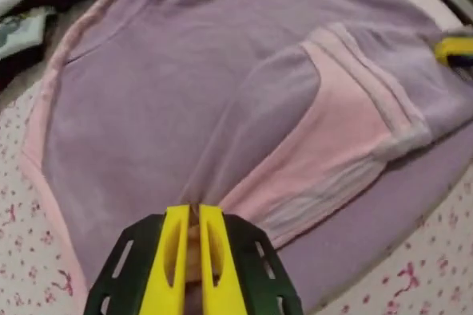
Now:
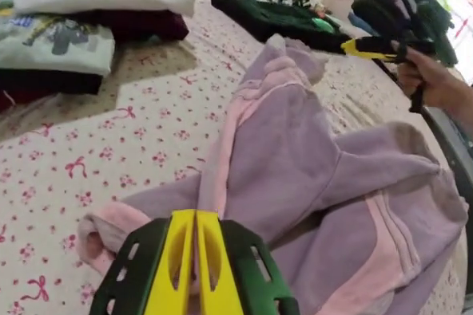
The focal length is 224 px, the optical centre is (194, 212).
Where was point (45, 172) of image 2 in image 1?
[14, 131]
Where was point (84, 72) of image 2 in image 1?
[23, 49]
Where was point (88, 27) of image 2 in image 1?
[23, 15]
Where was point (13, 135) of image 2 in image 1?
out of view
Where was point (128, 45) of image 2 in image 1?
[72, 8]
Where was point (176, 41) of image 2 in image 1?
out of view
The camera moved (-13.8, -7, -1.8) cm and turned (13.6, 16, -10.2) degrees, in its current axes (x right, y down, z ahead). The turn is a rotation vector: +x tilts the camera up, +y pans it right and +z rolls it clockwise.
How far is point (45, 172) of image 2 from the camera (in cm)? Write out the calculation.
Match in image 1: (14, 131)
Lens distortion: too large to triangulate
Estimated depth ≈ 21.8 cm
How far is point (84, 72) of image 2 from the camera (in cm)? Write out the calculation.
Match in image 1: (23, 49)
Lens distortion: too large to triangulate
Estimated depth ≈ 22.2 cm
